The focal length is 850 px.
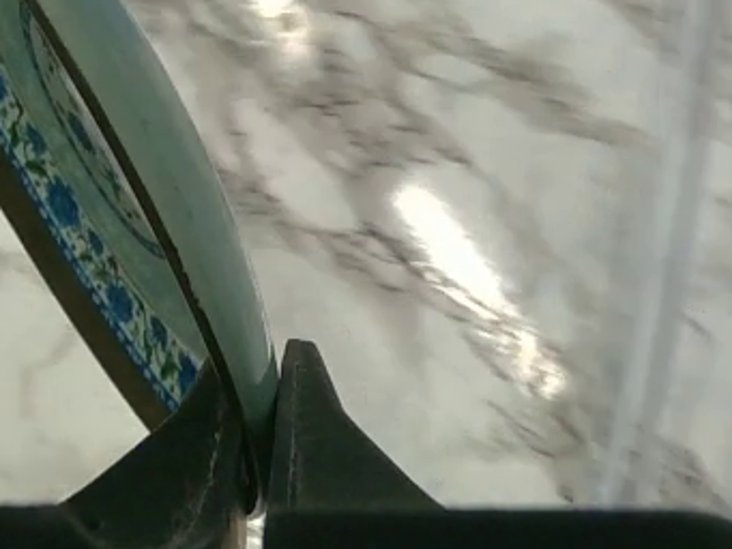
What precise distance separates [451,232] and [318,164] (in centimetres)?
6.6

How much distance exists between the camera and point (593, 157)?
1.230ft

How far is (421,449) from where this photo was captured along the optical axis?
0.388 m

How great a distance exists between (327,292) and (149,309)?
0.607ft

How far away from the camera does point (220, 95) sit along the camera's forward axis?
1.192 ft

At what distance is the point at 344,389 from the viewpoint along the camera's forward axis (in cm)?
38.3

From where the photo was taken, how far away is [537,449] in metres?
0.391

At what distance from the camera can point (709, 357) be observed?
1.276 feet

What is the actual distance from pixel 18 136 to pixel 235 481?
12.6 centimetres

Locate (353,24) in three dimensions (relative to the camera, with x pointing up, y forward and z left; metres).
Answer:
(0.108, 0.362, 0.006)

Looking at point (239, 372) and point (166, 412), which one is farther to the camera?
point (166, 412)

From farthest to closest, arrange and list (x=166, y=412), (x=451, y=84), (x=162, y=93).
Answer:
1. (x=451, y=84)
2. (x=166, y=412)
3. (x=162, y=93)

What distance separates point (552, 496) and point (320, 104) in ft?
0.677

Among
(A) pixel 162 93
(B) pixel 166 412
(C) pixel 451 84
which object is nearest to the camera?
(A) pixel 162 93

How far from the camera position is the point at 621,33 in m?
0.369

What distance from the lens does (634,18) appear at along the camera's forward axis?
1.208 ft

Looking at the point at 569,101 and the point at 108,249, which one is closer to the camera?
the point at 108,249

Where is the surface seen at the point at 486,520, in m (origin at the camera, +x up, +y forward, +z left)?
(-0.010, 0.035, -0.005)

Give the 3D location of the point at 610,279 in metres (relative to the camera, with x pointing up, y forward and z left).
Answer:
(-0.002, 0.382, -0.108)

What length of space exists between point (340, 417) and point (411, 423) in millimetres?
285

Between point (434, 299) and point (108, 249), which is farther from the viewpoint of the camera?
point (434, 299)

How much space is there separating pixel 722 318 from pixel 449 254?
125 mm

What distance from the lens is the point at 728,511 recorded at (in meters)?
0.399
